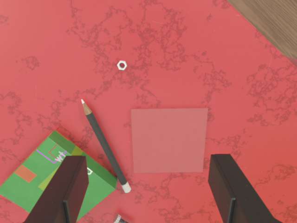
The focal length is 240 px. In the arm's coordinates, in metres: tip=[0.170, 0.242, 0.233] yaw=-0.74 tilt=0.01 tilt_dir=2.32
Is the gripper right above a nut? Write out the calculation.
Nut: pixel (121, 68)
Where the gripper would land: (148, 84)
Offset right in the image: about -0.032 m
Offset up in the image: about 0.021 m
Image right, in the arm's axes = (cos(yaw), sin(yaw)) = (cos(-0.74), sin(-0.74)) = (0.738, -0.674)
Image up, in the arm's axes = (-sin(yaw), cos(yaw)) = (0.674, 0.738)
Move = offset right * image right + offset up * image up = -0.032 * (0.738, -0.674) + 0.021 * (0.674, 0.738) = (-0.009, 0.037) m
New position = tip + move = (0.170, 0.242) + (-0.009, 0.037) = (0.161, 0.279) m
Distance to move = sqrt((-0.009)^2 + 0.037^2) = 0.038 m
Lined up (within 0.02 m)? 0.038 >= 0.02, so no
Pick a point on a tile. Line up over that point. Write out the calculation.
Tile: pixel (168, 139)
Where the gripper would land: (148, 84)
Offset right in the image: about 0.026 m
Offset up in the image: about -0.073 m
Image right, in the arm's axes = (cos(yaw), sin(yaw)) = (cos(-0.74), sin(-0.74)) = (0.738, -0.674)
Image up, in the arm's axes = (-sin(yaw), cos(yaw)) = (0.674, 0.738)
Move = offset right * image right + offset up * image up = 0.026 * (0.738, -0.674) + (-0.073) * (0.674, 0.738) = (-0.030, -0.071) m
New position = tip + move = (0.170, 0.242) + (-0.030, -0.071) = (0.140, 0.171) m
Distance to move = sqrt((-0.030)^2 + (-0.071)^2) = 0.077 m
Lined up to begin with (within 0.02 m)? 0.077 >= 0.02, so no
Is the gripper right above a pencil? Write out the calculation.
Pencil: pixel (106, 147)
Where the gripper would land: (148, 84)
Offset right in the image: about -0.056 m
Offset up in the image: about -0.082 m
Image right, in the arm's axes = (cos(yaw), sin(yaw)) = (cos(-0.74), sin(-0.74)) = (0.738, -0.674)
Image up, in the arm's axes = (-sin(yaw), cos(yaw)) = (0.674, 0.738)
Move = offset right * image right + offset up * image up = -0.056 * (0.738, -0.674) + (-0.082) * (0.674, 0.738) = (-0.097, -0.023) m
New position = tip + move = (0.170, 0.242) + (-0.097, -0.023) = (0.073, 0.219) m
Distance to move = sqrt((-0.097)^2 + (-0.023)^2) = 0.100 m
Lined up (within 0.02 m)? 0.100 >= 0.02, so no
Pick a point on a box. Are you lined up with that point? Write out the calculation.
Box: pixel (45, 167)
Where the gripper would land: (148, 84)
Offset right in the image: about -0.134 m
Offset up in the image: about -0.103 m
Image right, in the arm's axes = (cos(yaw), sin(yaw)) = (cos(-0.74), sin(-0.74)) = (0.738, -0.674)
Image up, in the arm's axes = (-sin(yaw), cos(yaw)) = (0.674, 0.738)
Move = offset right * image right + offset up * image up = -0.134 * (0.738, -0.674) + (-0.103) * (0.674, 0.738) = (-0.168, 0.014) m
New position = tip + move = (0.170, 0.242) + (-0.168, 0.014) = (0.002, 0.256) m
Distance to move = sqrt((-0.168)^2 + 0.014^2) = 0.169 m
Lined up (within 0.02 m)? 0.169 >= 0.02, so no
